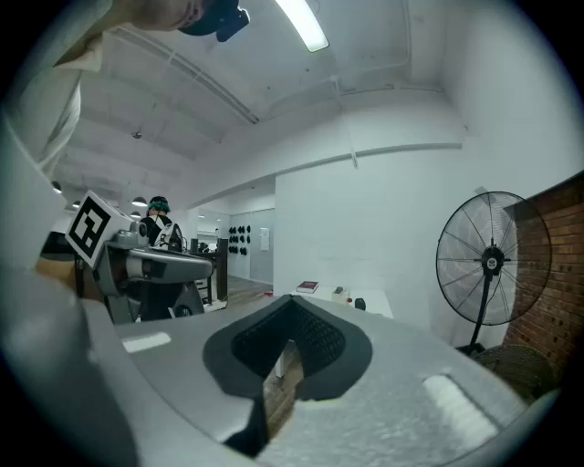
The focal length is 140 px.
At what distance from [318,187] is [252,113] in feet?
6.210

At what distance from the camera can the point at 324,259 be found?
135.9cm

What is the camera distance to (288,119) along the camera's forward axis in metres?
1.713

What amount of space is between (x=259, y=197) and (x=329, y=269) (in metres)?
3.461

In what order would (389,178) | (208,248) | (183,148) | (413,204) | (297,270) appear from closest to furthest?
1. (413,204)
2. (389,178)
3. (297,270)
4. (183,148)
5. (208,248)

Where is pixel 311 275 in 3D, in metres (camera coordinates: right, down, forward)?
(0.200, 0.455, 1.405)

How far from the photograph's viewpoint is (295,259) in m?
1.514

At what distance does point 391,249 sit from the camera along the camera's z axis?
1.066 meters

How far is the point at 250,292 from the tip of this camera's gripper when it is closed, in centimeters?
361.4

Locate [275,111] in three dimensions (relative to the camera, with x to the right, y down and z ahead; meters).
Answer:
(-0.287, -1.994, 1.835)

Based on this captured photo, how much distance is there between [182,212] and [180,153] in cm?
185.2

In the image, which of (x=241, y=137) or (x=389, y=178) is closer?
(x=389, y=178)

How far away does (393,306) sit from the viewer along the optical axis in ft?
3.260

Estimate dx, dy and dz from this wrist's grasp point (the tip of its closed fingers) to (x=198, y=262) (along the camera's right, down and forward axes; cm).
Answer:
(-11.0, -1.6, 4.3)

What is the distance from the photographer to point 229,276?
4.668m

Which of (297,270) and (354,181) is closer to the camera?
(354,181)

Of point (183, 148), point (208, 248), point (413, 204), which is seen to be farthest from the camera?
point (208, 248)

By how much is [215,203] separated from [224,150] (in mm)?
2507

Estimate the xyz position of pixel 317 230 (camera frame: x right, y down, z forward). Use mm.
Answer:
(256, -25, 1423)

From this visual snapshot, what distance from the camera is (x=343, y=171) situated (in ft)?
4.376

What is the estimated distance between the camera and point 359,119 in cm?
122.5

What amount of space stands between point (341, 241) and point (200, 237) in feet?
15.624

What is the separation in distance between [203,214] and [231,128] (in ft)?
10.333

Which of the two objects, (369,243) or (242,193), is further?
(242,193)

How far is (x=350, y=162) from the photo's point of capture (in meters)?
1.303

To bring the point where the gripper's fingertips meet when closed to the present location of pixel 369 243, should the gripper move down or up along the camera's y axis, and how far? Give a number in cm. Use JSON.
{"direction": "down", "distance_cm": 5.1}

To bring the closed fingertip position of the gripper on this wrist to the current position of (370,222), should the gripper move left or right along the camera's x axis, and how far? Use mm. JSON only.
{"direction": "right", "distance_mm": 726}
